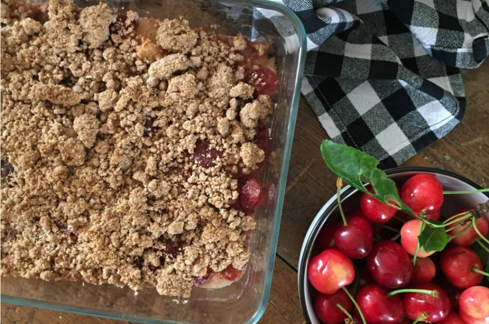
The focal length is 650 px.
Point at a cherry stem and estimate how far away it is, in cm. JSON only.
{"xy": [447, 224], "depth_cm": 28.4}
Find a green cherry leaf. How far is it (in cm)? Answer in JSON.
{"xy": [361, 173], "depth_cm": 27.8}
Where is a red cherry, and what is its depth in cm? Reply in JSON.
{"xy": [389, 265], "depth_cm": 29.8}
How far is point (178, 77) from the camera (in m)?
0.290
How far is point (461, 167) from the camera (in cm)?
34.5
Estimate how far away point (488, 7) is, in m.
0.340
